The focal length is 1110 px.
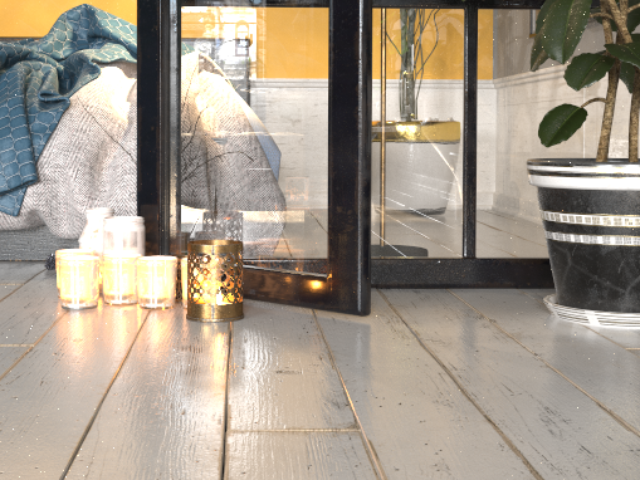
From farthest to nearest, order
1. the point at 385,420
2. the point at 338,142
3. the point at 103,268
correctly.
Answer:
the point at 103,268
the point at 338,142
the point at 385,420

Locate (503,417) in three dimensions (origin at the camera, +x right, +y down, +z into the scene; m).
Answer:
(0.22, 0.21, 1.37)

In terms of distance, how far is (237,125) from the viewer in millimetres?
2238

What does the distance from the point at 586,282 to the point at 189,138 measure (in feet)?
2.84

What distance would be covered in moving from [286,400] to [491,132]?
120 centimetres

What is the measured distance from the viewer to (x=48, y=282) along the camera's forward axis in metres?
2.55

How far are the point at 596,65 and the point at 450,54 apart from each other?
497 mm

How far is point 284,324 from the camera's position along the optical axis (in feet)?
6.59

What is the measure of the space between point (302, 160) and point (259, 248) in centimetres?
21

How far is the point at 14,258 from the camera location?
9.59ft

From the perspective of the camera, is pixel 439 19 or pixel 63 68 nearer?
pixel 439 19

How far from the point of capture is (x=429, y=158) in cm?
247

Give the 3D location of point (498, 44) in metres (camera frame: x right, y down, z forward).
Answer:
(0.40, -0.43, 2.46)

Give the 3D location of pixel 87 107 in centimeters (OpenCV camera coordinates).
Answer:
(-60, -34, 285)

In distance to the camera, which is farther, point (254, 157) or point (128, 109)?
point (128, 109)

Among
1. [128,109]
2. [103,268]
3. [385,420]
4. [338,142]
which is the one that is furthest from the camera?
[128,109]

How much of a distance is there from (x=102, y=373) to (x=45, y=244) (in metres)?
1.41

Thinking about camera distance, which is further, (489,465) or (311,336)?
(311,336)

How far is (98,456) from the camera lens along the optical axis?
3.90 ft

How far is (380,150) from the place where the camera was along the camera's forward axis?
246 cm

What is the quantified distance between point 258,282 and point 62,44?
4.81 feet

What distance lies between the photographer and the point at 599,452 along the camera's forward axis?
123 centimetres

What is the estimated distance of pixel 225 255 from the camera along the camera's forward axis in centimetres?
228
